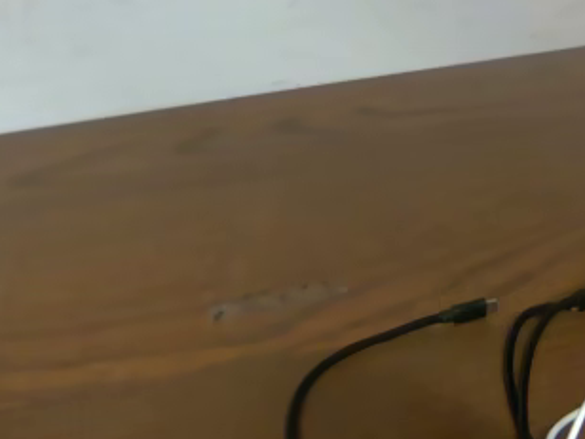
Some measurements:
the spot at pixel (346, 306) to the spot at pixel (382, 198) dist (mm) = 116
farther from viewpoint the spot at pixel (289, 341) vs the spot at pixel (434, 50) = spot at pixel (434, 50)
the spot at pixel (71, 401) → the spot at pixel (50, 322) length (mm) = 68
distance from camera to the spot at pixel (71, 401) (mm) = 315
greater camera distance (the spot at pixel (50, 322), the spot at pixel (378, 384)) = spot at pixel (50, 322)
